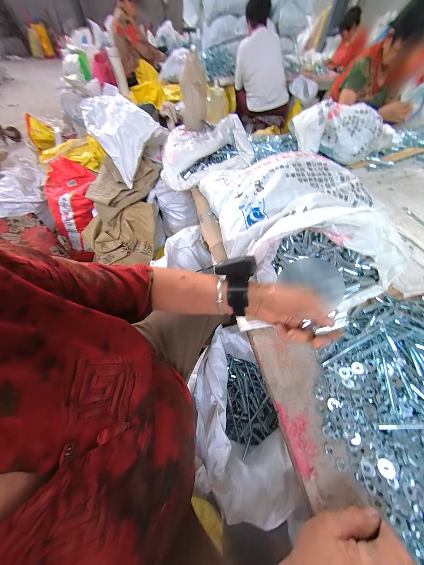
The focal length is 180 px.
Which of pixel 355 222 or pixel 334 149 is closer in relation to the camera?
pixel 355 222

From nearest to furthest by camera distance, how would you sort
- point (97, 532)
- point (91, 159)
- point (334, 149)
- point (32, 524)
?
1. point (32, 524)
2. point (97, 532)
3. point (334, 149)
4. point (91, 159)

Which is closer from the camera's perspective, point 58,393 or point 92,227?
point 58,393

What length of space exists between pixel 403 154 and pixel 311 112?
0.567 m

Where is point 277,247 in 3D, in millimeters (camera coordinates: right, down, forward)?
(152, -83, 423)

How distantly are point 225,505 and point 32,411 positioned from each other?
0.384 m

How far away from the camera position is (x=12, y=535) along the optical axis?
115mm

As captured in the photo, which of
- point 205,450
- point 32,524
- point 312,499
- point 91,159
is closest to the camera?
point 32,524

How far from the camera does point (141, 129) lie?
791mm

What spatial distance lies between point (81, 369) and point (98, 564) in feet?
0.485

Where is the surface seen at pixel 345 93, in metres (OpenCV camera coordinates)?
(0.933, -1.323, 1.268)

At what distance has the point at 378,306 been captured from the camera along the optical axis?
399 millimetres

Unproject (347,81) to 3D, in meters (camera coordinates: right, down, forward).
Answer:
(0.912, -1.356, 1.223)

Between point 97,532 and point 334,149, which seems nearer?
point 97,532

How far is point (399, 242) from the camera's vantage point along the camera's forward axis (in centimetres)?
39.9

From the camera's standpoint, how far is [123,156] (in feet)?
2.737

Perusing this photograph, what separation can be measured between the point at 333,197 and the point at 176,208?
691 millimetres

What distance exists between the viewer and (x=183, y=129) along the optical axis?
798mm

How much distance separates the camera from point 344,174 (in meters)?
0.495

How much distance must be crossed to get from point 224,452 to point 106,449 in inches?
10.97

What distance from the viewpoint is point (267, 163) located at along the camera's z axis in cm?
52.1

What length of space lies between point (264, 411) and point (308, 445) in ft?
0.905

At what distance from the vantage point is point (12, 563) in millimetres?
114
